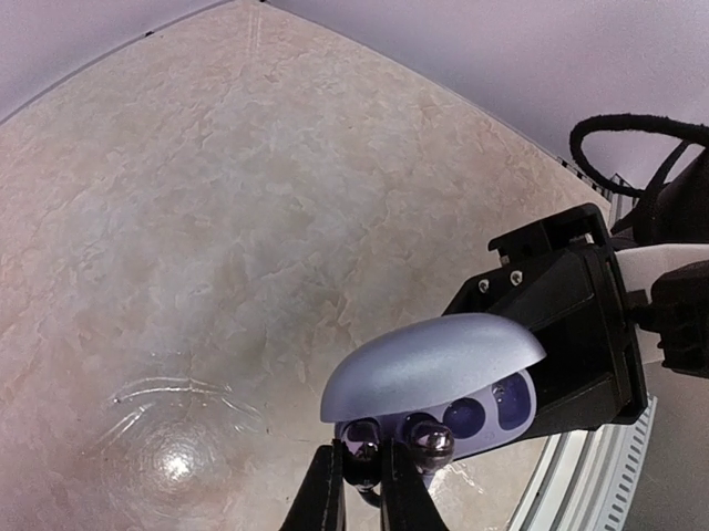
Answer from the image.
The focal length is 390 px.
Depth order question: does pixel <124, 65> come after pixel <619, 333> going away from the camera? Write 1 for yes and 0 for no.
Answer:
1
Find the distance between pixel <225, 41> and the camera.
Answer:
48.4 centimeters
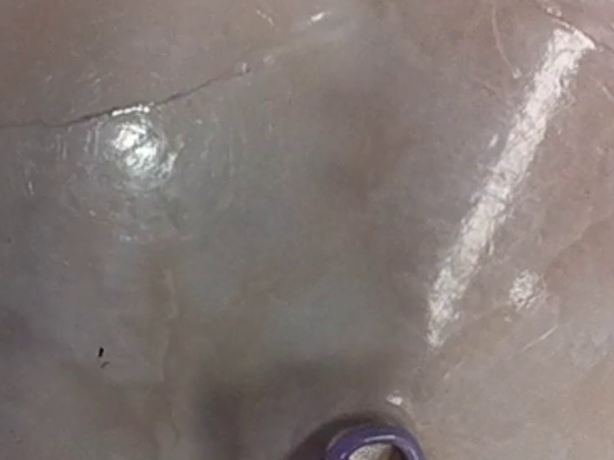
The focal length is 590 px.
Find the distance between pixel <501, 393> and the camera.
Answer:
10.9 centimeters
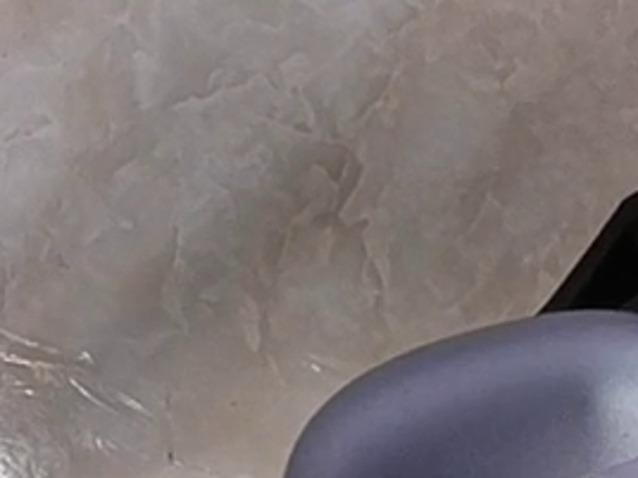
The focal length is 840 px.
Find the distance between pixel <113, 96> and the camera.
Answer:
29.6 centimeters
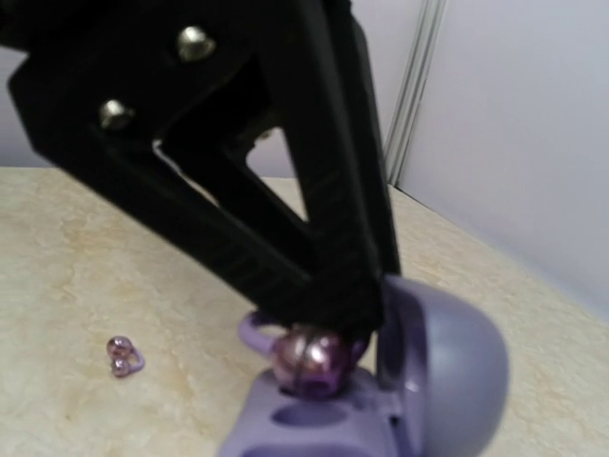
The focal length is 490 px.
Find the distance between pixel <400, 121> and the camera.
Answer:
92.4 centimeters
